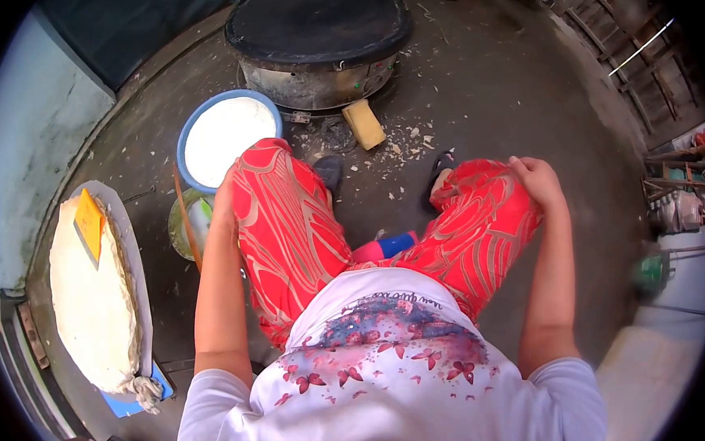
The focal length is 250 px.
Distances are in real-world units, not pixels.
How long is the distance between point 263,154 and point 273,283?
18.7 centimetres

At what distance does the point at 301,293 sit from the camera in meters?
0.36

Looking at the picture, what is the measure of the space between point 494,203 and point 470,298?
168 millimetres

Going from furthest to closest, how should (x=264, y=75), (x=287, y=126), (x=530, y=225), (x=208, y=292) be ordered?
(x=287, y=126) > (x=264, y=75) > (x=530, y=225) > (x=208, y=292)

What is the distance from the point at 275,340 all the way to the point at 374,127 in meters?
0.63

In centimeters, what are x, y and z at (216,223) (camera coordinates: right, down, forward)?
(-20.4, 0.5, 33.3)

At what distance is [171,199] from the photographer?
2.354 feet

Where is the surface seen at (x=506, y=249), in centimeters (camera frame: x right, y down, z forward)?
(25.6, 5.0, 35.2)

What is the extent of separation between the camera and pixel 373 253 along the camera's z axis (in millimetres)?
549

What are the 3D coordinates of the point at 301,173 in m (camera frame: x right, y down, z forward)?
(-0.074, -0.067, 0.348)

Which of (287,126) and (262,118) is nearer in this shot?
(262,118)

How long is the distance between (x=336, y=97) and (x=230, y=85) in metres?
0.47

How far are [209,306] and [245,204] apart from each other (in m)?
0.16

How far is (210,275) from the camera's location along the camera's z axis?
31.6 centimetres

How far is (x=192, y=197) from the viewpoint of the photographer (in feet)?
2.21

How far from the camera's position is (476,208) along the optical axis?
1.327 ft

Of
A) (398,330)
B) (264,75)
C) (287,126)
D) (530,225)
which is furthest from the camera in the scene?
(287,126)

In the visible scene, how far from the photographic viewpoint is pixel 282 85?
632 millimetres

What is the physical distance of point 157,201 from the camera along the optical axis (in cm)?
70.9

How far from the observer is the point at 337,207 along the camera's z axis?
770 mm

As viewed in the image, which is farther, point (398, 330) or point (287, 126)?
point (287, 126)

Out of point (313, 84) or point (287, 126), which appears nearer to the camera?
point (313, 84)

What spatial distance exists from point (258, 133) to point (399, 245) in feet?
1.62
